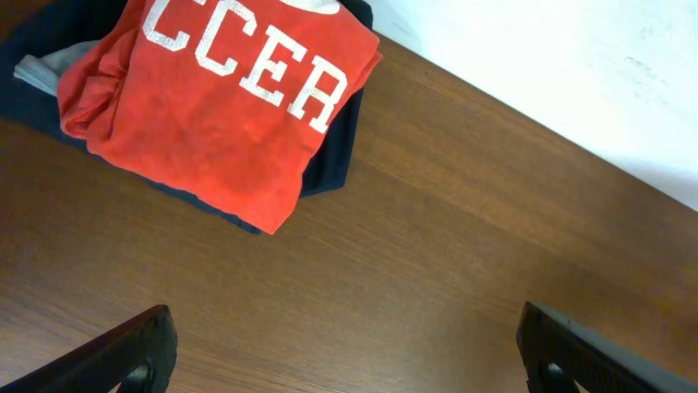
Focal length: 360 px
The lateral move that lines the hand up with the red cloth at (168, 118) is 0.131 m to the left.
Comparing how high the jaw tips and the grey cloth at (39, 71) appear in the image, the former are lower.
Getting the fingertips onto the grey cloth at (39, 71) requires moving 0.236 m to the left, 0.041 m up and 0.210 m forward.
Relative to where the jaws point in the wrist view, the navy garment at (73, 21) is 0.075 m up.
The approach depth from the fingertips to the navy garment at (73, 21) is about 0.259 m.
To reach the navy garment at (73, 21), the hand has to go left.
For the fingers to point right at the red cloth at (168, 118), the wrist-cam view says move up.
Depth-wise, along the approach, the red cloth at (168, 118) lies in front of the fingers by 0.183 m.
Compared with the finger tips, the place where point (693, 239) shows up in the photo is higher.
